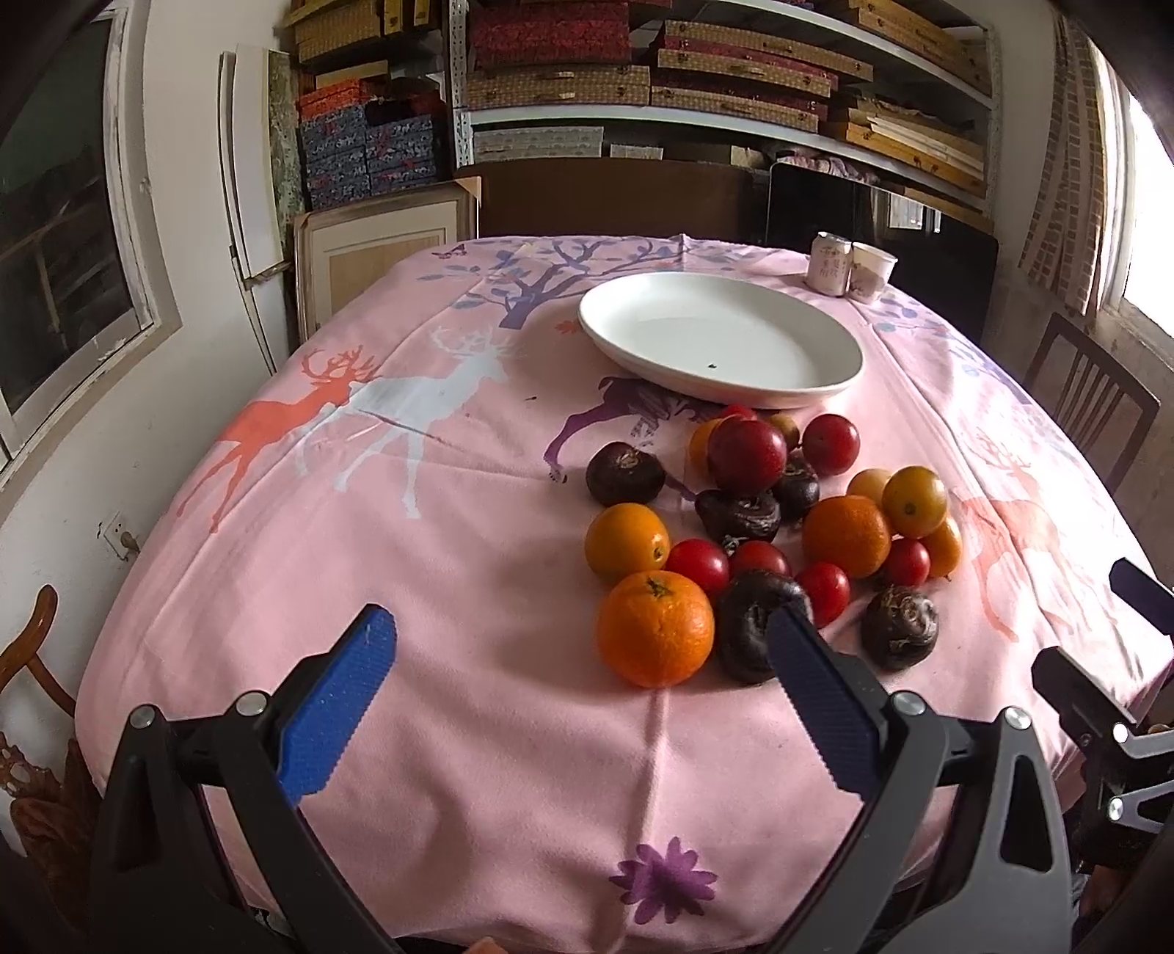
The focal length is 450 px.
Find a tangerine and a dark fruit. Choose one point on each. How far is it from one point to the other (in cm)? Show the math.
Tangerine: at (625, 541), depth ~ 18.6 cm
Dark fruit: at (621, 475), depth ~ 23.6 cm
Difference in the image plane ~ 2.9 cm
Depth difference = 23.6 - 18.6 = 5.0 cm
Straight-line distance = sqrt(difference in the image plane**2 + depth difference**2) = sqrt(2.9**2 + 5.0**2) = 5.8 cm
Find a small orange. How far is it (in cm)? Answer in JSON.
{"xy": [654, 627], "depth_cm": 15.0}
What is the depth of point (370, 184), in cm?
116.6
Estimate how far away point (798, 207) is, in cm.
103.1
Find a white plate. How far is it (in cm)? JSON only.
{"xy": [719, 339], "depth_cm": 39.4}
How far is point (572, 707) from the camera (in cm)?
15.4
